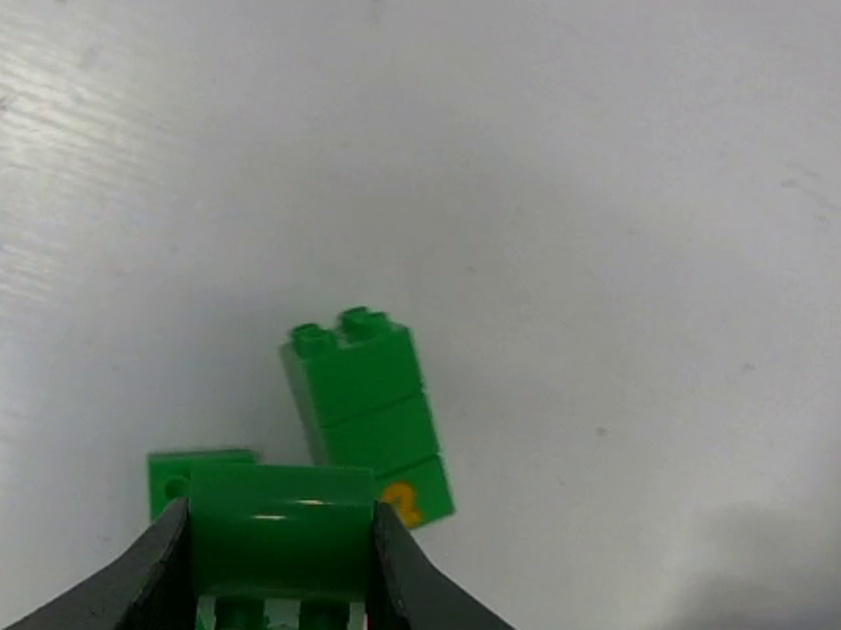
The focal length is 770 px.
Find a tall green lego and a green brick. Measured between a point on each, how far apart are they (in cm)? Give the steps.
Tall green lego: pixel (356, 383), depth: about 20.7 cm
Green brick: pixel (419, 491), depth: about 21.8 cm
Gap across the image: about 3.5 cm
Depth gap = 21.8 - 20.7 = 1.1 cm
Total distance = sqrt(gap across the image^2 + depth gap^2) = sqrt(3.5^2 + 1.1^2) = 3.7 cm
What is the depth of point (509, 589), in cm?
27.4
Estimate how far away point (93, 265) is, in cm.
21.2
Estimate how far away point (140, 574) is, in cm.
10.3
